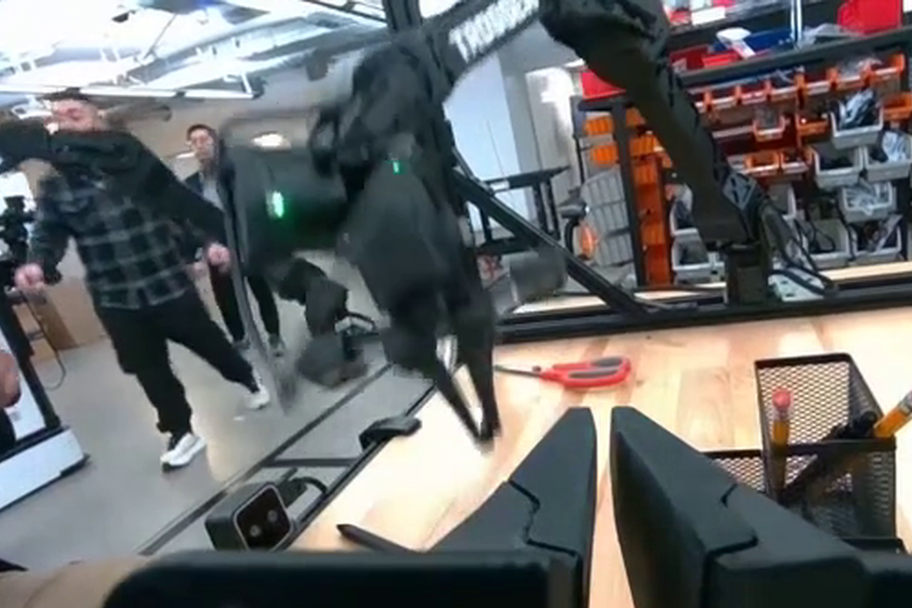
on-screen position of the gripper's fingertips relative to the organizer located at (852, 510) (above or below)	Above.
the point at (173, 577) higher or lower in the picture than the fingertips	Lower.
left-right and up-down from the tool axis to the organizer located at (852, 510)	Right 13.1 cm, then down 11.5 cm.
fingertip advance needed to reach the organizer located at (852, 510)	12.6 cm.
